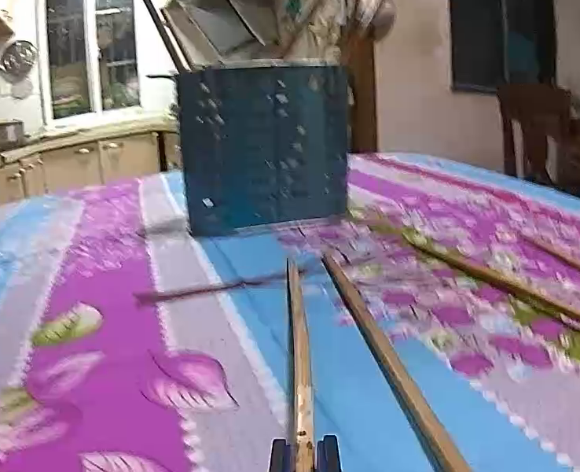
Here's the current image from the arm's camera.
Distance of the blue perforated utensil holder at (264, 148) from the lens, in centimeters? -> around 39.5cm
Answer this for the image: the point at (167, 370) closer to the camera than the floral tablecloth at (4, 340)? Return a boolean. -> true
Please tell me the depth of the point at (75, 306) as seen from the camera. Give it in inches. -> around 11.1in
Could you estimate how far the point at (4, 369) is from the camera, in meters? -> around 0.210m
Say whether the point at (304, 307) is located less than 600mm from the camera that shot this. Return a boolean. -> true
